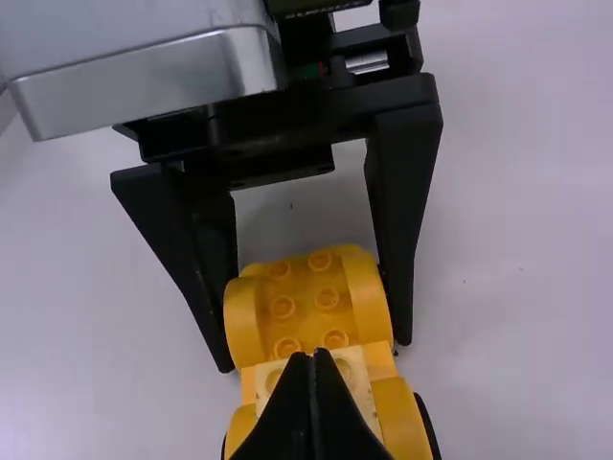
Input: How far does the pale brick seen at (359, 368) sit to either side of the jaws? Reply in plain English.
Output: With respect to the gripper tips, the lateral displacement of the pale brick seen at (359, 368) is 14 millimeters right.
